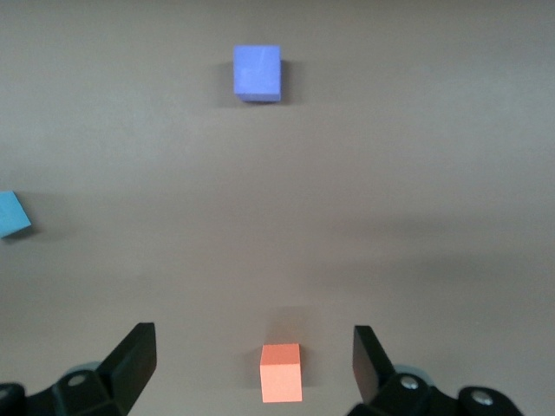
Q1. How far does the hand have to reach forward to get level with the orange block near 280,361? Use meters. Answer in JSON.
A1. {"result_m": 0.325}

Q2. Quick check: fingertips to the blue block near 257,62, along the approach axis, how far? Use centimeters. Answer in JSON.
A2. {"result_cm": 29.4}

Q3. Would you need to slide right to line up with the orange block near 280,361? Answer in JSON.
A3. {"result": true}

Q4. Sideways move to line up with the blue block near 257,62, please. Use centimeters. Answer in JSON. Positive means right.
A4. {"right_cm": -1.6}

